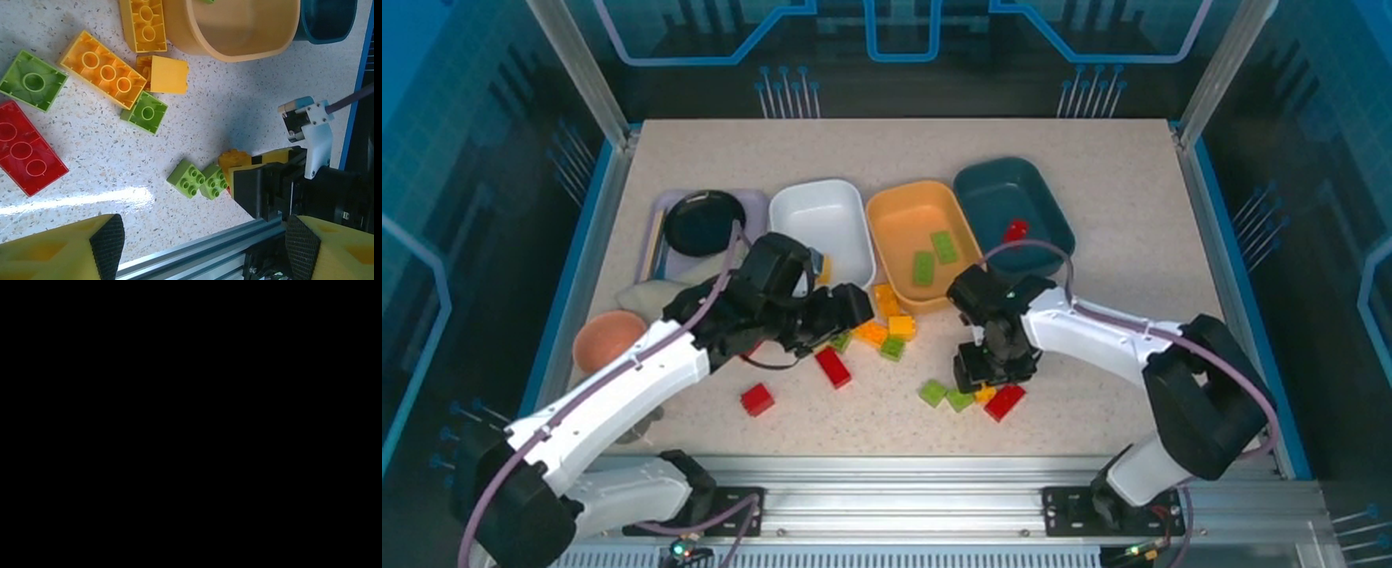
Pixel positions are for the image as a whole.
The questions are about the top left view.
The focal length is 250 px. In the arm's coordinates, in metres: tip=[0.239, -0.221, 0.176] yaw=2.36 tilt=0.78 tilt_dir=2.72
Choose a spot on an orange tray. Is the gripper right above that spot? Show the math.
Orange tray: at (252, 43)
Where the gripper would land: (78, 145)
Gap right in the picture ≈ 0.197 m
Gap up in the picture ≈ 0.100 m
Picture right, in the arm's axes = (cos(yaw), sin(yaw)) = (cos(2.36), sin(2.36)) = (-0.710, 0.704)
Picture up, in the arm's axes = (-sin(yaw), cos(yaw)) = (-0.704, -0.710)
Move = gap right · picture right + gap up · picture up = 0.197 · (-0.710, 0.704) + 0.100 · (-0.704, -0.710) = (-0.210, 0.068) m
Target = tip + move = (0.239, -0.221) + (-0.210, 0.068) = (0.029, -0.153) m
Distance to move = √((-0.210)² + 0.068²) = 0.221 m
Lined up (within 0.02 m)? 0.221 ≥ 0.02, so no
